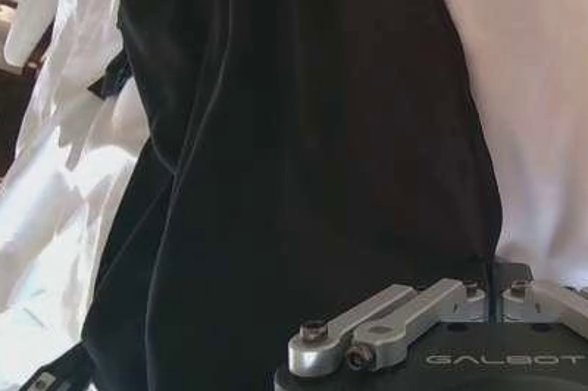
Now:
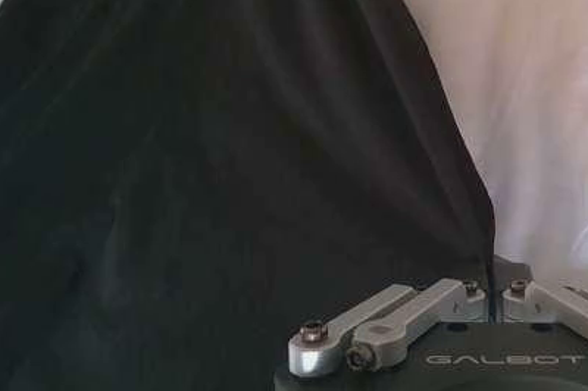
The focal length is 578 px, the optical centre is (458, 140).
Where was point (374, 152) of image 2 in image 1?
[416, 111]
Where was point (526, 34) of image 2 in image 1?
out of view
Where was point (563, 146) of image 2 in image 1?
out of view
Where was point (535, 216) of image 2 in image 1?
out of view
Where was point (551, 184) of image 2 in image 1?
out of view
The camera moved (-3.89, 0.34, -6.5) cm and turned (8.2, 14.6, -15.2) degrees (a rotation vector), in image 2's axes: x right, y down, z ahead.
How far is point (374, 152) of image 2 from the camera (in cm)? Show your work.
Same point in image 1: (416, 111)
Lens distortion: small
Without the rotation = (416, 111) rotated by (-8.2, -14.6, 15.2) degrees = (262, 163)
Disparity in x = 262 - 374 = -112 px
Pixels from centre = 262 - 458 = -196 px
Depth = (focal length * move right - pixels from centre * move ahead) / disparity = (578 * (-3.89) - (-196) * (-6.5)) / (-112) = (-2248.42 - 1274) / (-112) = -3522.42 / (-112) = 31.5 cm
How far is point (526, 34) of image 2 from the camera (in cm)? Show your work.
Same point in image 1: out of view, so can't triangulate
Estimated depth ≈ 33.4 cm
